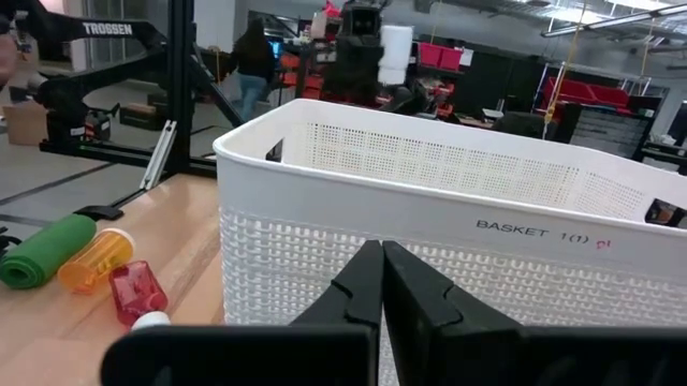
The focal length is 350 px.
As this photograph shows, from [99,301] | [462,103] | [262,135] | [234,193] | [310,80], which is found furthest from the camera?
[462,103]

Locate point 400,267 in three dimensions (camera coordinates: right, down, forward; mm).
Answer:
(13, 17, 82)

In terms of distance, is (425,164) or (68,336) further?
(425,164)

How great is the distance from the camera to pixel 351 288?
7.1 centimetres

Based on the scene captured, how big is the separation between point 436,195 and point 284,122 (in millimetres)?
209

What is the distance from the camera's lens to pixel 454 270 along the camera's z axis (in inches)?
6.31

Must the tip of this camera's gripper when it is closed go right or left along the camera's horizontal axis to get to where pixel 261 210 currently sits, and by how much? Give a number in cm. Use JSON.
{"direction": "left", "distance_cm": 4.7}

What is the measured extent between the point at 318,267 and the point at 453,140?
29.2cm

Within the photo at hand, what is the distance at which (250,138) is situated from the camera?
20.9 centimetres

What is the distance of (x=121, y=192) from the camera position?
25.00 inches

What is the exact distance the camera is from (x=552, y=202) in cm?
41.6

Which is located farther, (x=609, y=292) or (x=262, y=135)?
(x=262, y=135)

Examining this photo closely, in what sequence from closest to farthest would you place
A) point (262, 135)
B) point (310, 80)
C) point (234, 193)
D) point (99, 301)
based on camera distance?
point (234, 193) → point (262, 135) → point (99, 301) → point (310, 80)

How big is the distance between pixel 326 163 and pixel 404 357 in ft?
1.106

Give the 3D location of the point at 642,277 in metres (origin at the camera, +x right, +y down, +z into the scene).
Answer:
(0.138, 0.039, 0.159)

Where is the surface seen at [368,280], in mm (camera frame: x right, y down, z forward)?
(5, 19, 75)

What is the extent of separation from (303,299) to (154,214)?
451mm

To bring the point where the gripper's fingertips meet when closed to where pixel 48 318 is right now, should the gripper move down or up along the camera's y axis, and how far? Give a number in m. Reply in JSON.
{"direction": "down", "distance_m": 0.096}

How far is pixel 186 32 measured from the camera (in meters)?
0.623

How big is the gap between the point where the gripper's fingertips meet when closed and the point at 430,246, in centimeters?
5.3

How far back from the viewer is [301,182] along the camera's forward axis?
143 mm

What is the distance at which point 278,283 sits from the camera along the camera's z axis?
164mm

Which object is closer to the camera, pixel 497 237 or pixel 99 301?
pixel 497 237

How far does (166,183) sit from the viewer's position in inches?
25.58

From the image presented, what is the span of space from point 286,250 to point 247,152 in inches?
2.90

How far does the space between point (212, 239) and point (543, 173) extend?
0.439 metres

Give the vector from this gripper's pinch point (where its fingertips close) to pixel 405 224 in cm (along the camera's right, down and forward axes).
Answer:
(1.5, -0.5, 4.0)
